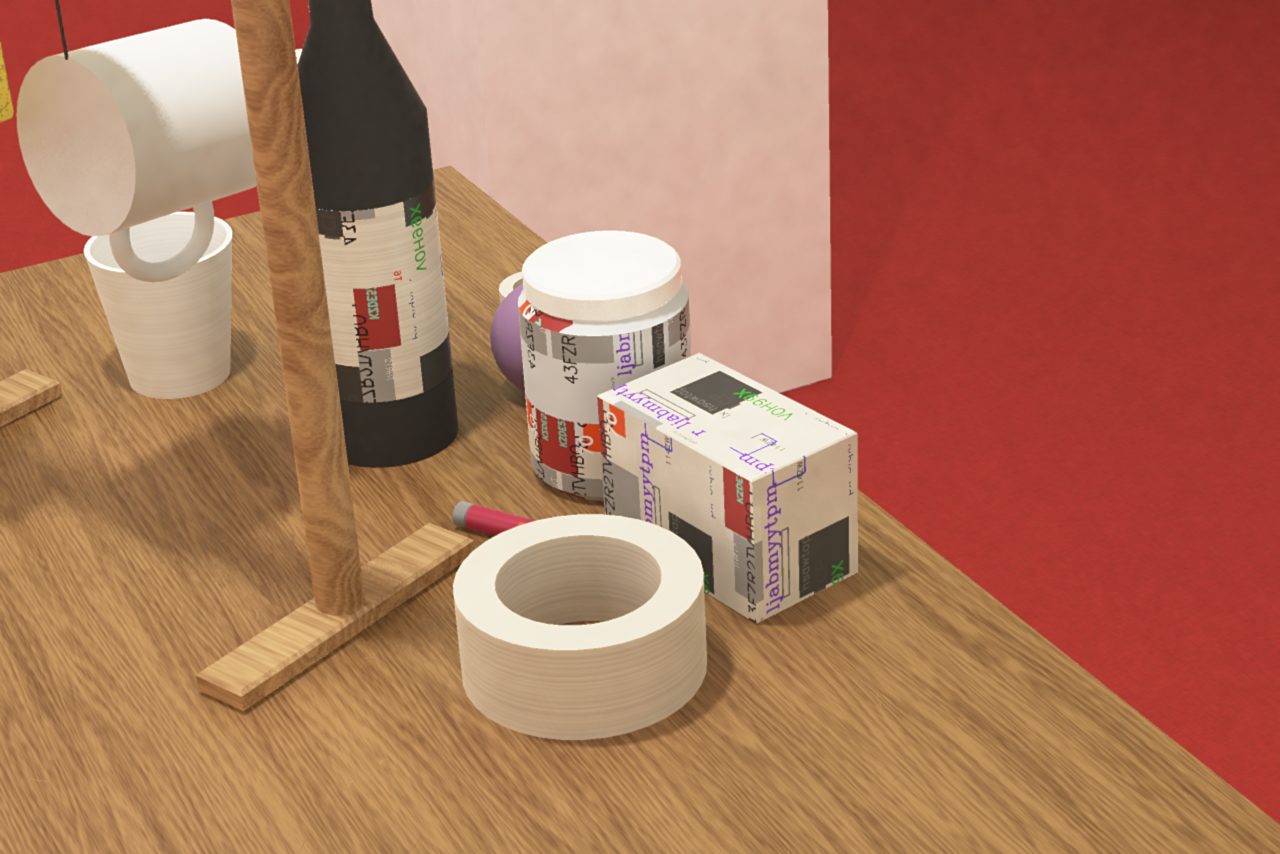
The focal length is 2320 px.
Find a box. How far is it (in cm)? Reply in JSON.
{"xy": [734, 481], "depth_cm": 107.2}
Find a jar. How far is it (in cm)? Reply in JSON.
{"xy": [593, 341], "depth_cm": 115.5}
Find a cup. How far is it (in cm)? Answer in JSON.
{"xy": [170, 315], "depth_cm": 129.8}
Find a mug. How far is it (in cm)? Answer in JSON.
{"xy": [139, 136], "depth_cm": 106.0}
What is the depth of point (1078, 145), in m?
3.329
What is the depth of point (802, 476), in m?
1.082
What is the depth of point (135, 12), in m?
4.070
